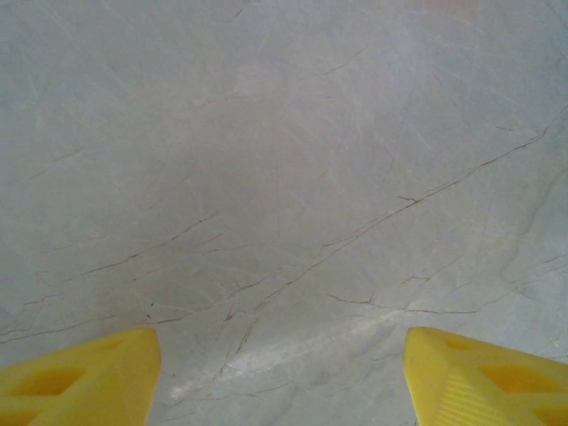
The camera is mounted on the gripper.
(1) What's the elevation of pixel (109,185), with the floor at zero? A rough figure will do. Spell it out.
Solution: Zero centimetres.
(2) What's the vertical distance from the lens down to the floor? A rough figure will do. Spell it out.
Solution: Eleven centimetres.
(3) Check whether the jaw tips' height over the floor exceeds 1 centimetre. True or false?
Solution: True.
